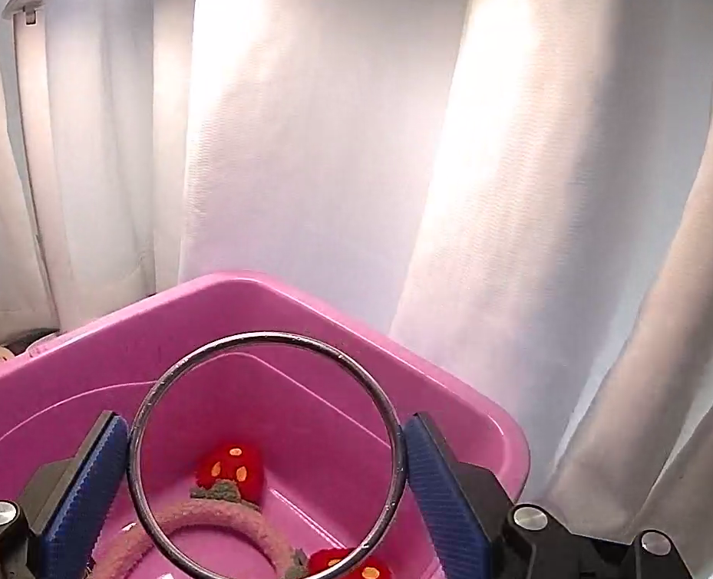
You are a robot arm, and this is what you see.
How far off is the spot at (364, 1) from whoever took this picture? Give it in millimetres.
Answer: 268 millimetres from the camera.
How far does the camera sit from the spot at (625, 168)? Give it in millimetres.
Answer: It's about 176 millimetres away.
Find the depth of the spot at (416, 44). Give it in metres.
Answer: 0.286 metres, roughly.
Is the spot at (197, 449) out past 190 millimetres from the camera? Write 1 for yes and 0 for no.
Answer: 1
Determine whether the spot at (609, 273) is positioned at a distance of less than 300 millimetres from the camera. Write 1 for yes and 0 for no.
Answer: 1
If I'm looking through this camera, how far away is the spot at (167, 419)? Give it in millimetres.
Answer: Looks like 330 millimetres.
